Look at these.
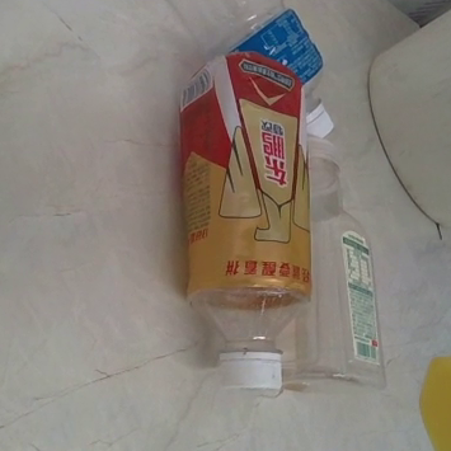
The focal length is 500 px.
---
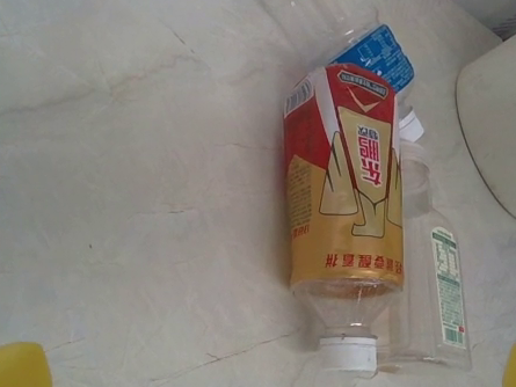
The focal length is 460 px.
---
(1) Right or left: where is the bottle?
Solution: Right
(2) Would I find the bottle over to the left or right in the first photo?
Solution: Right
